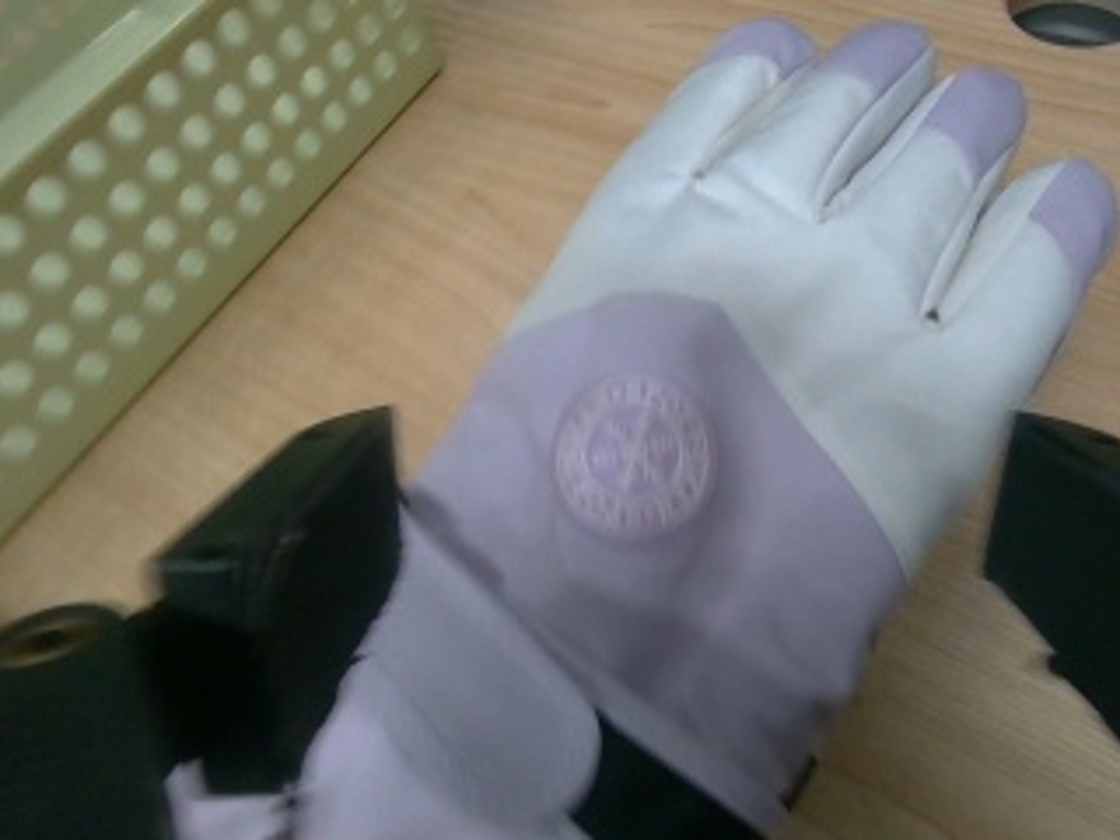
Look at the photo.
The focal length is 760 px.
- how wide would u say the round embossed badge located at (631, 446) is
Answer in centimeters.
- It's about 2.7 cm across.
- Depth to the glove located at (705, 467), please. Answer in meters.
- Depth: 0.133 m.
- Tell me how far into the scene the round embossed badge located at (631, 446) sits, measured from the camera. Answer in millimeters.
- 131 mm or so.
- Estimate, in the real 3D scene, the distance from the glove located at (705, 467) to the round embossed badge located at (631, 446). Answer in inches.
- Roughly 0.5 in in a straight line.
